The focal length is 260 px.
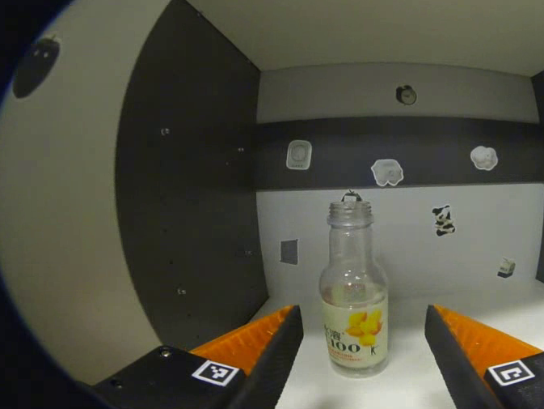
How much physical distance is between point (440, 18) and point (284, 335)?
369 mm

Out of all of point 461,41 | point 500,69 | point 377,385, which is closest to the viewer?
point 377,385

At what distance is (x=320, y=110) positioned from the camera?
1.191 ft

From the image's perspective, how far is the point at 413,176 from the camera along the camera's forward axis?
325mm

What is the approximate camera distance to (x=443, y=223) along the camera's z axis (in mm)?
316

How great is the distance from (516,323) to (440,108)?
14.81 inches

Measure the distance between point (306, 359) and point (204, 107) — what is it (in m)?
0.34

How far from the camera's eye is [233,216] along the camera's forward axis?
0.34m

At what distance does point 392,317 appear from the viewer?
0.31 metres

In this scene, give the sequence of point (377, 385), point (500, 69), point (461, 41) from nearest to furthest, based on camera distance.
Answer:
1. point (377, 385)
2. point (461, 41)
3. point (500, 69)

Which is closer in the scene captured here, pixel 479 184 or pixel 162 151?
pixel 162 151

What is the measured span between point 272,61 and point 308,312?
44.6 cm

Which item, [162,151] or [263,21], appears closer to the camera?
[162,151]

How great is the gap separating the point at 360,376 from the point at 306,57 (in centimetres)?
47.5

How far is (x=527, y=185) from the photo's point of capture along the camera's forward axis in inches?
10.04

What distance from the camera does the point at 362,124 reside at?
344 mm

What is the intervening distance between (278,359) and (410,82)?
16.38 inches

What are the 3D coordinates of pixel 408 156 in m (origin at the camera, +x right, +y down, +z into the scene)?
(0.191, -0.079, 0.325)

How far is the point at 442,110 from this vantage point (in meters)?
0.30

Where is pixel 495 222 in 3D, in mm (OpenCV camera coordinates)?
(335, 36, 284)

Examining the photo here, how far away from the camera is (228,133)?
1.061ft

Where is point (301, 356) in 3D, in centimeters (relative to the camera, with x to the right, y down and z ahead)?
(1.7, 20.1, 25.6)

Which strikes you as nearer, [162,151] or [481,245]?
[162,151]
